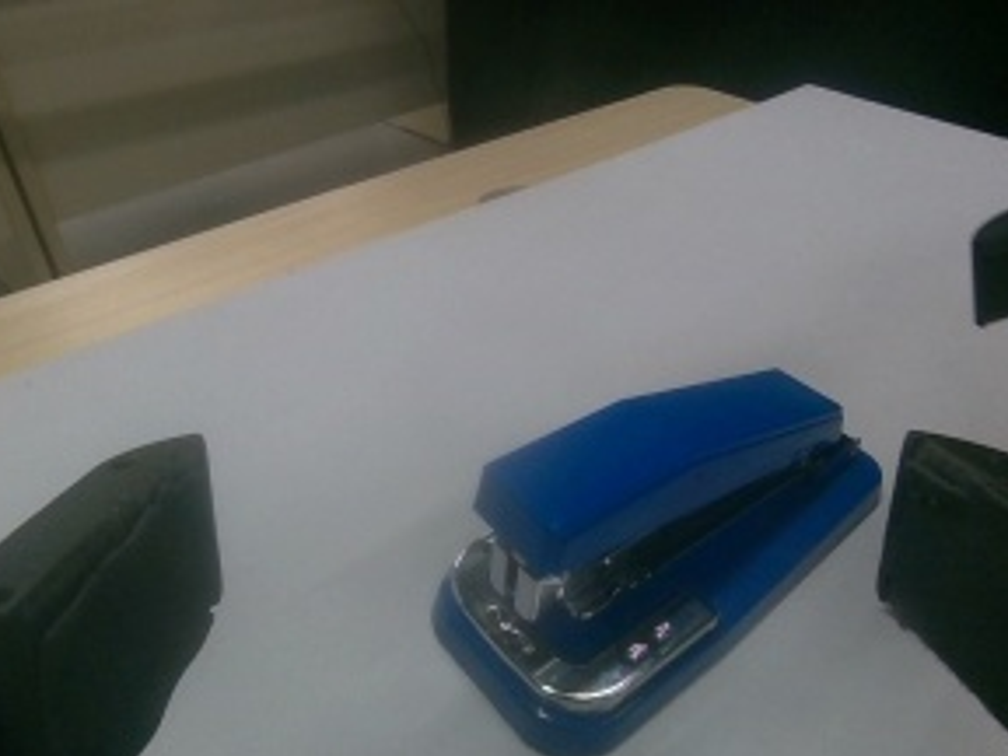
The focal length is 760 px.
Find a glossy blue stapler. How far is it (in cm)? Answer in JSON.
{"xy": [666, 512], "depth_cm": 16.4}
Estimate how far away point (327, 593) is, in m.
0.201
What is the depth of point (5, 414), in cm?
25.5
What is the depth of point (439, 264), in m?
0.330
